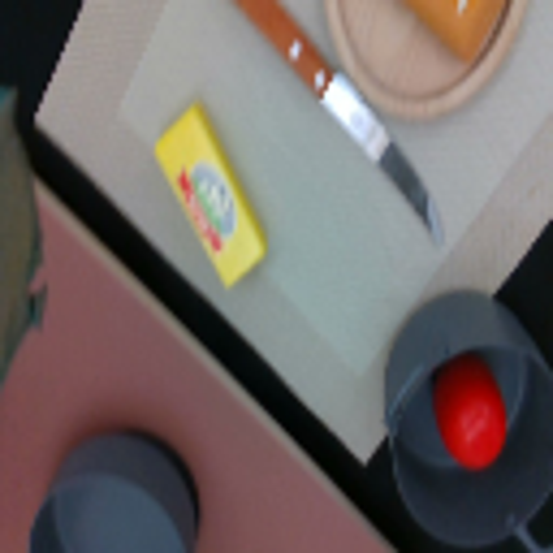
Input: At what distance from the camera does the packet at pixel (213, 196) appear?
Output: 0.353 m
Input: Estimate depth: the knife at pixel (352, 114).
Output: 0.344 m
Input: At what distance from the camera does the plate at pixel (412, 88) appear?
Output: 0.340 m
